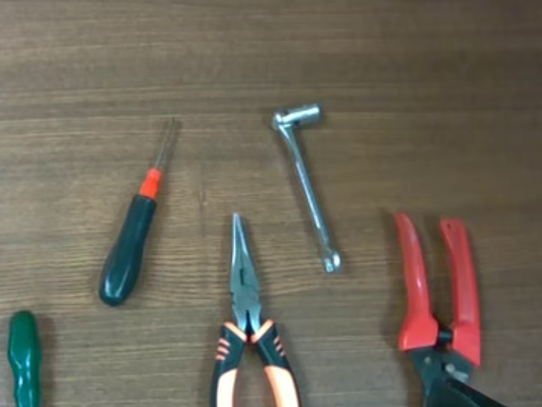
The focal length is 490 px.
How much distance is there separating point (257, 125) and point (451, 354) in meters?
0.205

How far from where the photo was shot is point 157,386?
0.293 m

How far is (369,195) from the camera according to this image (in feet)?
1.243

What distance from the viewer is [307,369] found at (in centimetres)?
31.7

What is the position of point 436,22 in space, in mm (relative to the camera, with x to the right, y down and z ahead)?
(141, -158, 464)

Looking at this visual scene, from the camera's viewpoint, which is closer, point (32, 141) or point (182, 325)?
point (182, 325)

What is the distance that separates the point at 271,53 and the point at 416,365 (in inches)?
10.18

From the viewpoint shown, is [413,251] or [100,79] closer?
[413,251]

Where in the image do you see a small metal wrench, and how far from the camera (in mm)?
[316,217], 358 mm

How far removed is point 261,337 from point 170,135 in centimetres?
16.3

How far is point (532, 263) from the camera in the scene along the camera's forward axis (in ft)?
1.255

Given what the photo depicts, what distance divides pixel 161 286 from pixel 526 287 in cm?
25.2

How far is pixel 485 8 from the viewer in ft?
1.580

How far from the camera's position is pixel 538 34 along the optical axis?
1.573 ft

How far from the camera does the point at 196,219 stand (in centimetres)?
34.3

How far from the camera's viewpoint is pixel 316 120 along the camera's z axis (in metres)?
0.396

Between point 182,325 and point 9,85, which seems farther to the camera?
point 9,85

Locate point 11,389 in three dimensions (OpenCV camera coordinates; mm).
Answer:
(-156, 113, 272)

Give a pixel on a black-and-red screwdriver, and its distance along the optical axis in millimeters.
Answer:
(131,236), 311 millimeters
